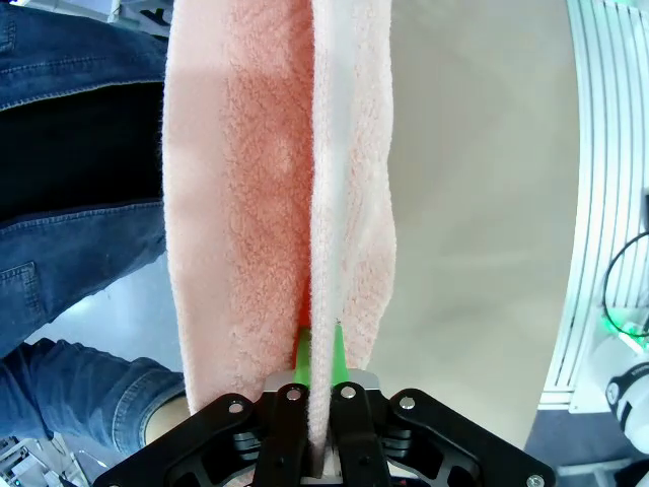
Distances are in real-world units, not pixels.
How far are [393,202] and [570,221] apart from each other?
254 mm

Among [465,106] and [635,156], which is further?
[635,156]

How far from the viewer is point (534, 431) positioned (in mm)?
1500

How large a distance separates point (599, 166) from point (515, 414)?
0.453m

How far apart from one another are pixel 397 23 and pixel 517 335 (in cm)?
47.7

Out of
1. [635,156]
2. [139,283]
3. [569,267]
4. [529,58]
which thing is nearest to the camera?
[529,58]

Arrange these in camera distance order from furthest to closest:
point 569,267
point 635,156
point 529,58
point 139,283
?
point 139,283 → point 635,156 → point 569,267 → point 529,58

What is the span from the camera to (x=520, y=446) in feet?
1.691

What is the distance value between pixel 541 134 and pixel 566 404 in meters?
0.567

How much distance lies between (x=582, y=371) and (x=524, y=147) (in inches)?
19.20

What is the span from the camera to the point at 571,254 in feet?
1.430

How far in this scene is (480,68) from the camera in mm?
419

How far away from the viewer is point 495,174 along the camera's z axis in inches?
17.57

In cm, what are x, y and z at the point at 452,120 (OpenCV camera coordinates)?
(17.1, -17.1, 44.7)

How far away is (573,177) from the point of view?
414mm

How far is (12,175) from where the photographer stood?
0.275 meters

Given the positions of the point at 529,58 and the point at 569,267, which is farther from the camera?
the point at 569,267

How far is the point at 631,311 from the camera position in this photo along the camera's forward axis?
1.740 feet

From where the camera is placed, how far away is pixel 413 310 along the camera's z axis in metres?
0.518

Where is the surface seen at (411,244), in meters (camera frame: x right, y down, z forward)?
(0.121, -0.008, 0.499)

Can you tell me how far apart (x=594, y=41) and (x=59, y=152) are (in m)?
0.843

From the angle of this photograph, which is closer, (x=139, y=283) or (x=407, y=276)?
(x=407, y=276)

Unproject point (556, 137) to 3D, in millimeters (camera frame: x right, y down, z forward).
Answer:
(313, -150, 410)
